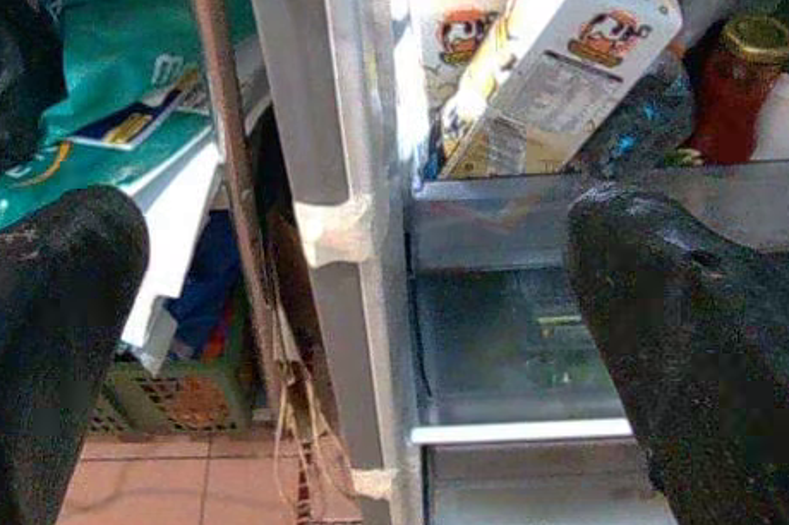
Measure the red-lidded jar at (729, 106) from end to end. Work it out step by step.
Actual size ≈ 9.6 cm
Opposite edges: (707, 162), (766, 16)
Apparent size = √((766 − 707)² + (162 − 16)²) = 157 px
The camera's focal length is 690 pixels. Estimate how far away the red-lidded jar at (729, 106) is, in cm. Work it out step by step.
Depth = focal length × actual size / apparent size = 690 × 9.6 / 157 = 42.2 cm
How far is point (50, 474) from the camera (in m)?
0.069
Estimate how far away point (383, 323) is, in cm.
34.3
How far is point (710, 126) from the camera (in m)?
0.433
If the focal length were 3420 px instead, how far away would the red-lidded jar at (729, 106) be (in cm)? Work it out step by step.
Depth = focal length × actual size / apparent size = 3420 × 9.6 / 157 = 209.1 cm
